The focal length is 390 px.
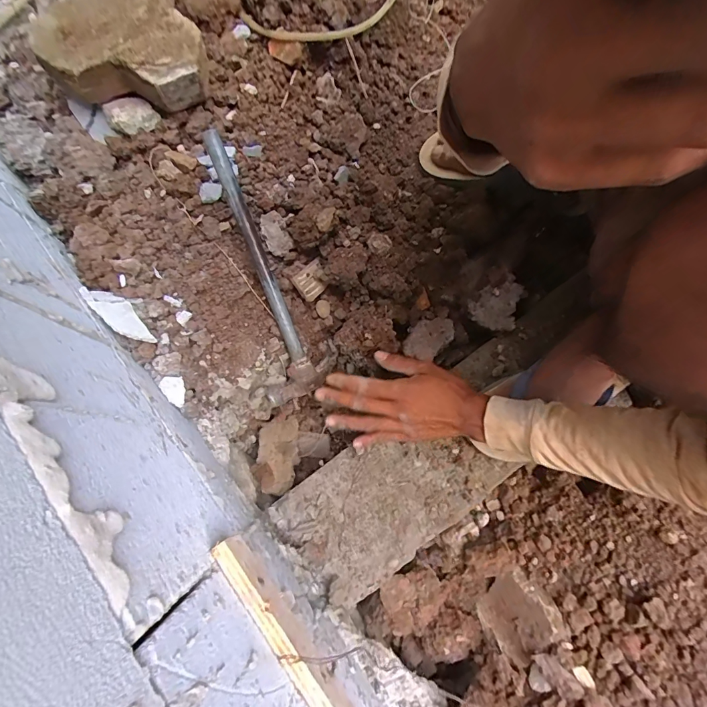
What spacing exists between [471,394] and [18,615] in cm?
41.6

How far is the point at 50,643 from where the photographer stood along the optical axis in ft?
0.424

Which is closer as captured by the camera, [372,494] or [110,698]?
[110,698]

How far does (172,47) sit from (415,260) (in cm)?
40.0

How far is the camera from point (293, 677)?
266 millimetres

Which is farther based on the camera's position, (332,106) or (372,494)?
(332,106)

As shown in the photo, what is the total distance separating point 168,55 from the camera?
1.511 ft

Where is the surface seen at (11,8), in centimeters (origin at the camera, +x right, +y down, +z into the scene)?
(-55.2, -55.5, 59.1)

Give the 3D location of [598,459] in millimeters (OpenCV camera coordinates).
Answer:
(230, 100, 387)

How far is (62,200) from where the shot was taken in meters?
0.469

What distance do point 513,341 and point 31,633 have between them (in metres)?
0.562

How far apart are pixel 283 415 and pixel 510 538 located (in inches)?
13.34

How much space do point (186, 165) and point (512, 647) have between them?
0.726 metres

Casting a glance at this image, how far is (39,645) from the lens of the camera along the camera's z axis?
125 millimetres

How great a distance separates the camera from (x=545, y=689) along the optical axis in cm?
44.5

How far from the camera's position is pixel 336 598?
457 millimetres

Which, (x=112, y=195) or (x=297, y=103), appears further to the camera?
(x=297, y=103)

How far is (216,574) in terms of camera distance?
0.270m

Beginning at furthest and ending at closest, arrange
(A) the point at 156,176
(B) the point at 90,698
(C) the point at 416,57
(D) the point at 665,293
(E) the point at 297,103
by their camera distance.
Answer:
1. (C) the point at 416,57
2. (E) the point at 297,103
3. (A) the point at 156,176
4. (D) the point at 665,293
5. (B) the point at 90,698

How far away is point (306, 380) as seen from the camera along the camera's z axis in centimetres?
53.4

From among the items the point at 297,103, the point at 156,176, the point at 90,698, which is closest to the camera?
the point at 90,698

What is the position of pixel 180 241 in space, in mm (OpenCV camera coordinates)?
(-216, -139, 474)
